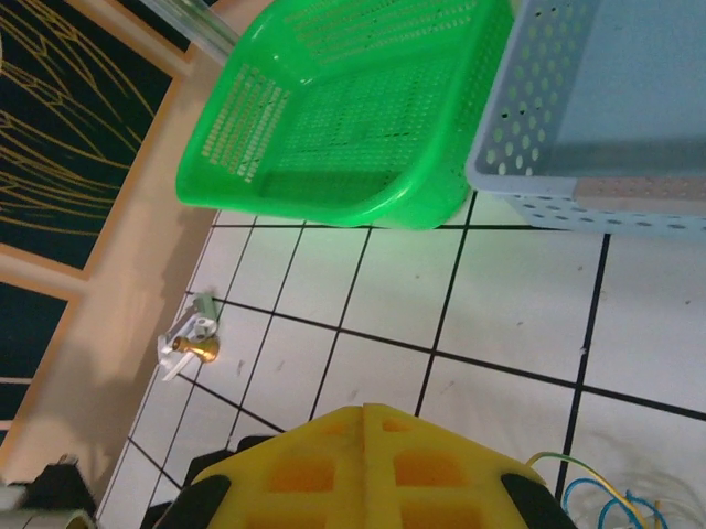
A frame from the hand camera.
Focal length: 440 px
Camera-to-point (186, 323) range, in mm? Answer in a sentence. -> I'd estimate 513 millimeters.
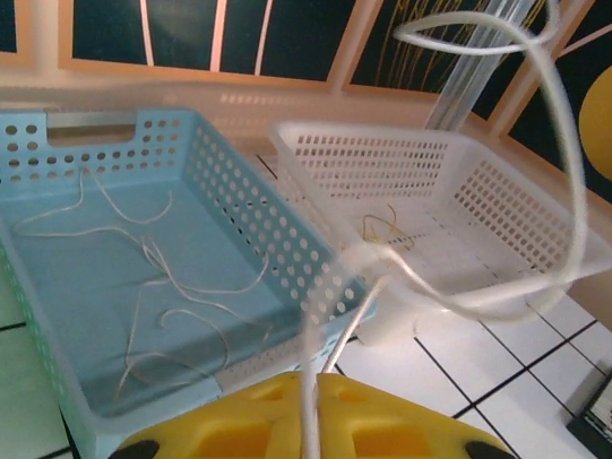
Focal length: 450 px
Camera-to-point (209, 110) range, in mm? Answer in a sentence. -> I'd estimate 521 millimeters.
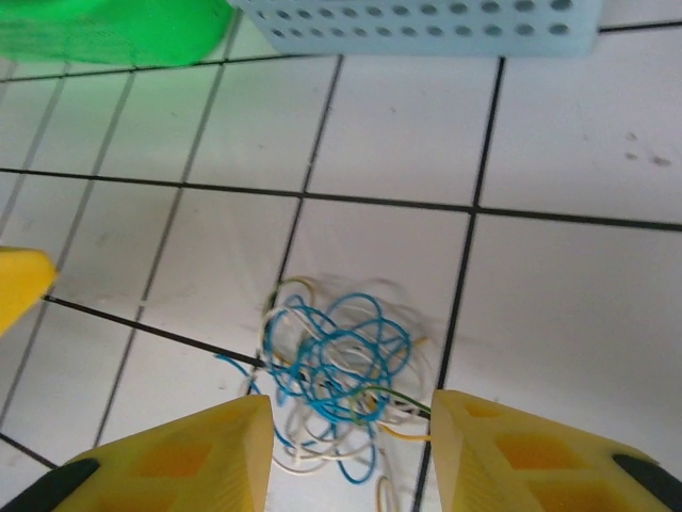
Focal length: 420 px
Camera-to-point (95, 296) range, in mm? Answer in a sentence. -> I'd estimate 299 millimeters.
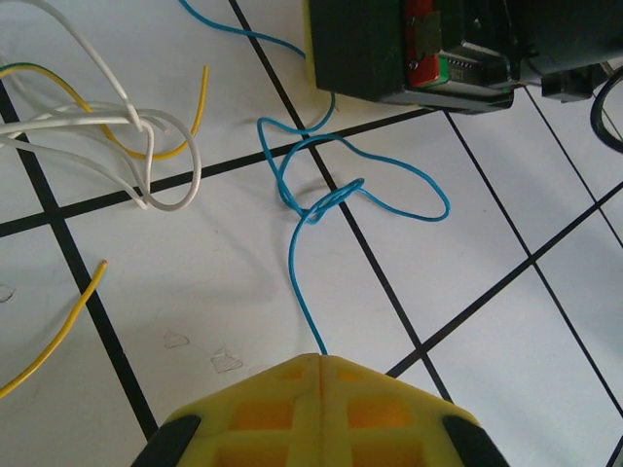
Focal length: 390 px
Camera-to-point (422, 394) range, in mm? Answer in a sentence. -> I'd estimate 71 millimeters.
